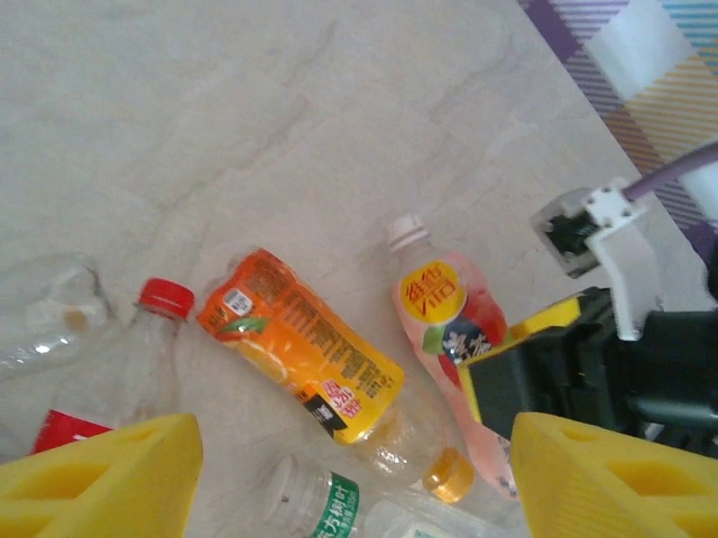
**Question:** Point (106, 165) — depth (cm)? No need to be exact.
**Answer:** Approximately 30 centimeters.

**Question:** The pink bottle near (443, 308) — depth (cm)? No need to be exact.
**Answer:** Approximately 29 centimeters.

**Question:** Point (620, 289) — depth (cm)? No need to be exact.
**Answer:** Approximately 21 centimeters.

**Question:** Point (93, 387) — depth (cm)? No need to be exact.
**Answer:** Approximately 23 centimeters.

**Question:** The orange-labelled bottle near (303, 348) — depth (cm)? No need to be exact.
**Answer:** Approximately 25 centimeters.

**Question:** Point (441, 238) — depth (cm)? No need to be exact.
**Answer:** Approximately 38 centimeters.

